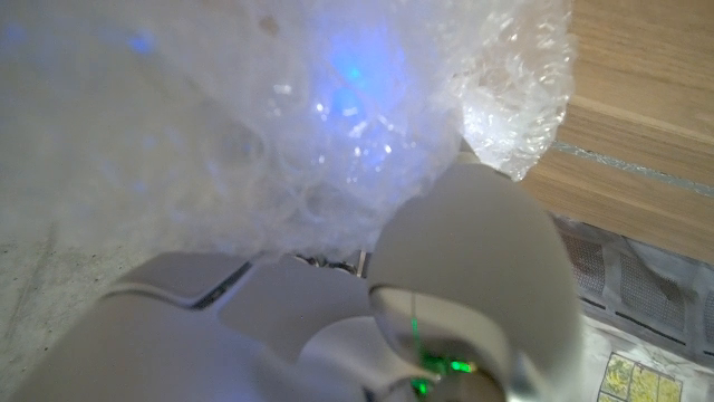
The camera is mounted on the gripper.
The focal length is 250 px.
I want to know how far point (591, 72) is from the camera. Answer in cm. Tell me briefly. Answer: Maybe 18.8 cm.
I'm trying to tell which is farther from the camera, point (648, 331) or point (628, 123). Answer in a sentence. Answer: Point (648, 331) is further.
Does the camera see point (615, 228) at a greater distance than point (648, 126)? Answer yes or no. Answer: Yes
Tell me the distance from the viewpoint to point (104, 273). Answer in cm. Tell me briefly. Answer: 45.7 cm or so.
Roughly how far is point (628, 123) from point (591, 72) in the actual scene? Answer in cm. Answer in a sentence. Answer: I'd say 8.0 cm.
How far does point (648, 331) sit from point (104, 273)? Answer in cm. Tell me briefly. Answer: About 104.7 cm, straight-line.
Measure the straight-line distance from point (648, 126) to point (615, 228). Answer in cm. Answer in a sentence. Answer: They're about 40.1 cm apart.
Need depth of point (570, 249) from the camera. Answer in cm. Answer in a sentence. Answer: Its depth is about 50.9 cm.
